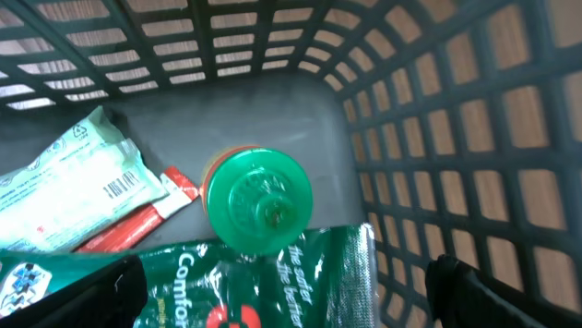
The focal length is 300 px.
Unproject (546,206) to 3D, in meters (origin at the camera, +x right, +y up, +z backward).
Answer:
(0.105, -0.017, -0.122)

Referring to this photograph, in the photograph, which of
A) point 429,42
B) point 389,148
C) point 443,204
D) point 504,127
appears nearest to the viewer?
point 504,127

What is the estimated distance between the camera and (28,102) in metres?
0.207

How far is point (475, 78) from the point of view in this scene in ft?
0.453

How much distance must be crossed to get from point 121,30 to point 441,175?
194 mm

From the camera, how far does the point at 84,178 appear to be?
0.689 ft

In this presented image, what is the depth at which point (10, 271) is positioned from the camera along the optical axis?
7.43 inches

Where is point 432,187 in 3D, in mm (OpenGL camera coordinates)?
(86, -14, -182)

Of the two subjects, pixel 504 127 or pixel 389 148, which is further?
pixel 389 148

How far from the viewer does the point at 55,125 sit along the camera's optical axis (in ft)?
0.778

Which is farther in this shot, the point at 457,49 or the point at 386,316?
the point at 386,316

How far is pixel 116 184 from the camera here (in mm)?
216

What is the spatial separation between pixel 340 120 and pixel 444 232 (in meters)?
0.132

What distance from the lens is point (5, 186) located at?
0.202 m

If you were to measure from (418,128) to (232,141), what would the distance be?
0.153 m

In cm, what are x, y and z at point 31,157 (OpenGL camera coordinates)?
(-20.6, 0.5, -23.5)

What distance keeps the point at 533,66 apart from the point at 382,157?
0.118 meters

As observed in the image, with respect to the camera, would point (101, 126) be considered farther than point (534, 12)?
Yes

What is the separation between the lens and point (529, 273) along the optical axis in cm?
13.4

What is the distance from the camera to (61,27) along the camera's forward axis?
0.470 feet

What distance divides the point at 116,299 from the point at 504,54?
165 millimetres

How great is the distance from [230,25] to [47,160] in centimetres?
15.8

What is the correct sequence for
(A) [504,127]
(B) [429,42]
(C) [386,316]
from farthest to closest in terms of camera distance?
(C) [386,316]
(B) [429,42]
(A) [504,127]
